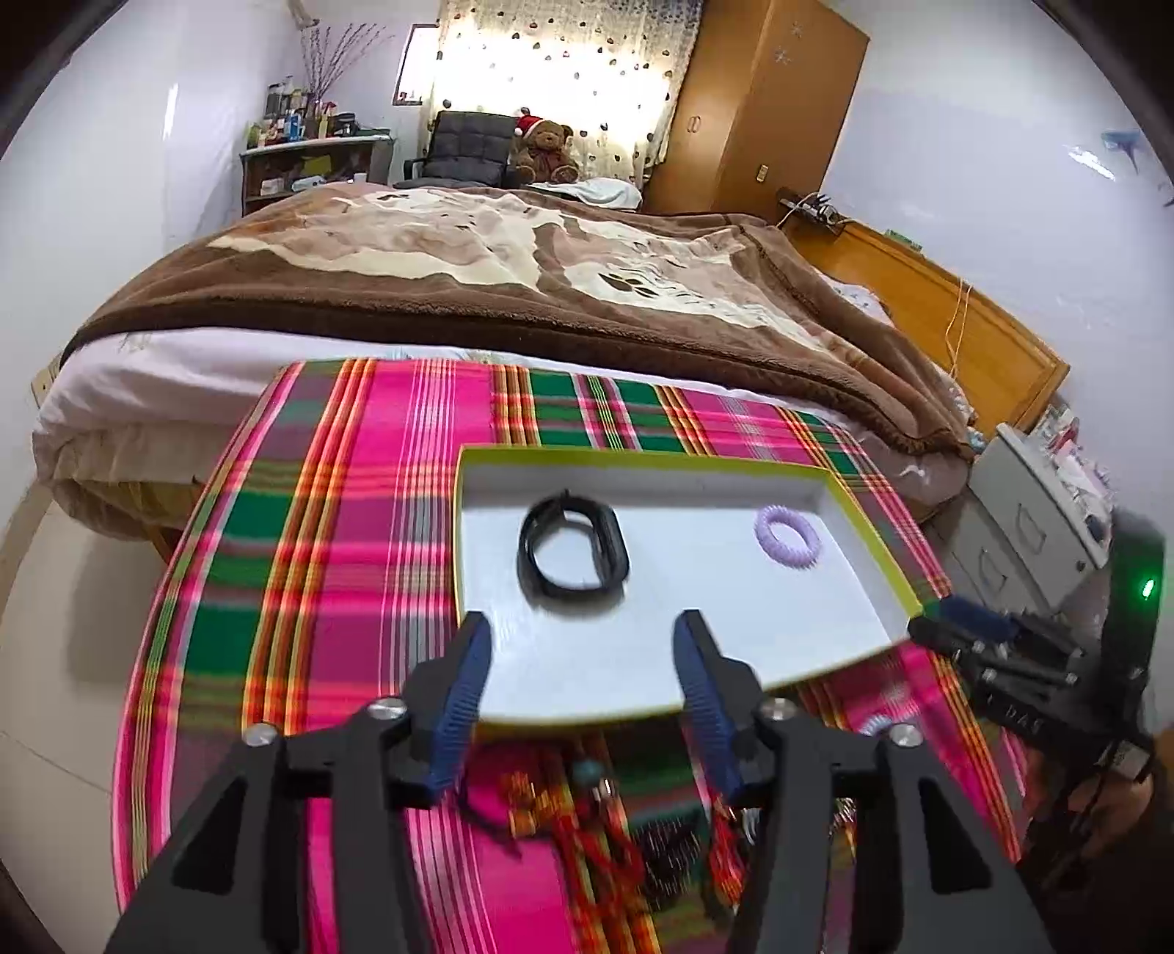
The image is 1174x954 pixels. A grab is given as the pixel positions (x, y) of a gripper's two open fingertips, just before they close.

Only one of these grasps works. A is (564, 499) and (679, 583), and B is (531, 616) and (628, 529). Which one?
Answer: B

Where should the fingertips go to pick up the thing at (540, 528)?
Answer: [[500, 528], [643, 578]]

